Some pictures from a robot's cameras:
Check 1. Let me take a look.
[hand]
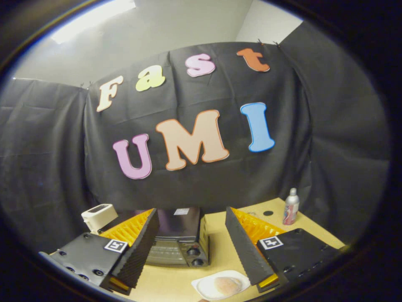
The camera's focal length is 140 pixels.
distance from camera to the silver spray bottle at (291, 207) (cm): 40.8
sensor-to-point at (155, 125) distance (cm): 75.2
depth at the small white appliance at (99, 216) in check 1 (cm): 48.3
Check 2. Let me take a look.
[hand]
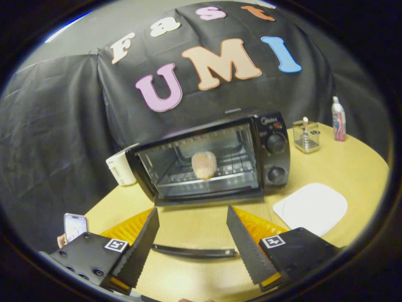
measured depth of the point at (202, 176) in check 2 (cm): 29.3
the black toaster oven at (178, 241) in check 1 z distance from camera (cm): 26.1
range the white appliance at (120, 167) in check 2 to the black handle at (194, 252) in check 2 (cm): 49.9
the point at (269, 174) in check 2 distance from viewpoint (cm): 25.4
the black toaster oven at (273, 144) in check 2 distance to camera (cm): 21.8
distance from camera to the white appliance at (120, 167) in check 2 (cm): 51.8
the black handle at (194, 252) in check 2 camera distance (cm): 16.6
